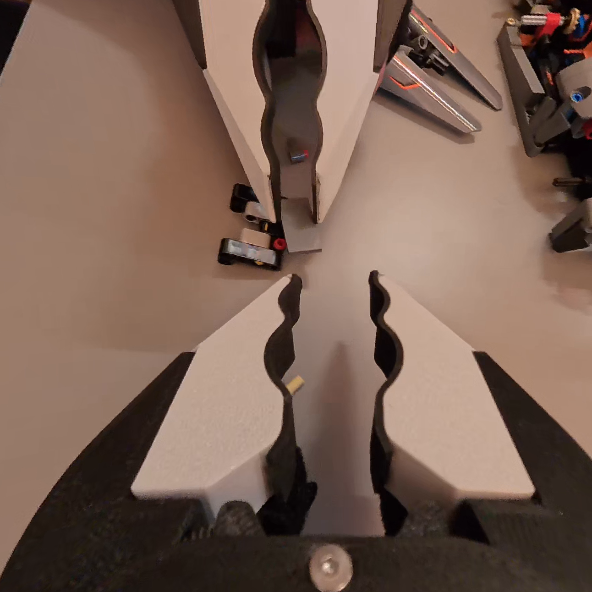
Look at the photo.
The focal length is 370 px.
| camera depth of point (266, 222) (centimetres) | 19.5 |
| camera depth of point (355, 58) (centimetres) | 14.3 |
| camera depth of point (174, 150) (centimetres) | 22.2 |
